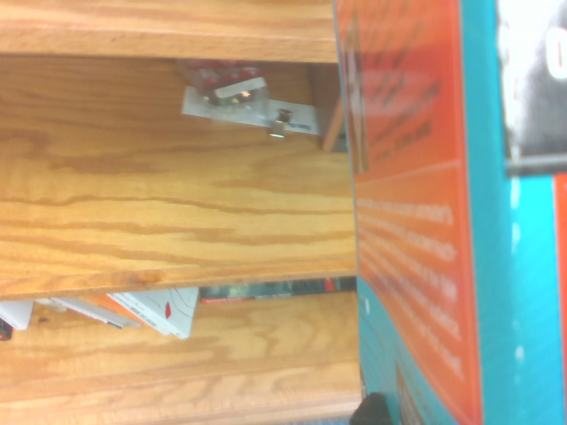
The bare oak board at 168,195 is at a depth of 64.7 centimetres.
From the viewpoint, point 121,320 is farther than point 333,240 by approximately 23.3 centimetres.
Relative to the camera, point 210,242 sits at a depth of 62.5 centimetres.
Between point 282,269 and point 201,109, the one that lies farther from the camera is point 201,109.
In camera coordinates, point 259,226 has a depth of 64.9 centimetres.
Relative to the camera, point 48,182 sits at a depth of 62.5 centimetres.
